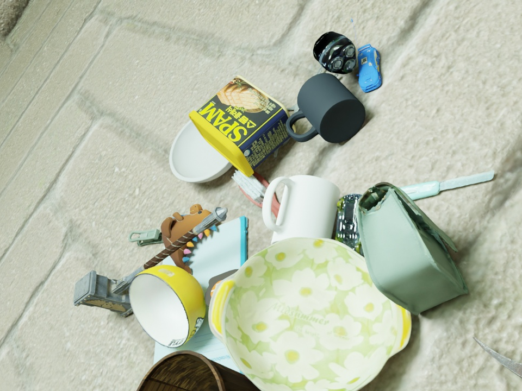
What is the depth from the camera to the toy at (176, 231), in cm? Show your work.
Edge pixels: (198, 204), (178, 267)
Physical size across the line of sight ≈ 10.5 cm
Size in the image = √((198 − 178)² + (267 − 204)²) = 66 px
Focal length ≈ 500 px
Distance from the camera = focal length × physical size ÷ size in the image = 500 × 10.5 ÷ 66 = 79.5 cm
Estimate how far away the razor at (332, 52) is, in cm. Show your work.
Edge pixels: (312, 52), (355, 52)
Physical size across the line of sight ≈ 6.5 cm
Size in the image = 355 − 312 = 43 px
Distance from the camera = focal length × physical size ÷ size in the image = 500 × 6.5 ÷ 43 = 75.6 cm
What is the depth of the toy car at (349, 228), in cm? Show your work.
Edge pixels: (357, 193), (358, 253)
Physical size across the line of sight ≈ 7.5 cm
Size in the image = √((358 − 357)² + (253 − 193)²) = 60 px
Distance from the camera = focal length × physical size ÷ size in the image = 500 × 7.5 ÷ 60 = 62.5 cm
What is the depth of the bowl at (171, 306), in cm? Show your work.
Edge pixels: (167, 264), (167, 346)
Physical size across the line of sight ≈ 11.8 cm
Size in the image = 346 − 264 = 82 px
Distance from the camera = focal length × physical size ÷ size in the image = 500 × 11.8 ÷ 82 = 72.0 cm
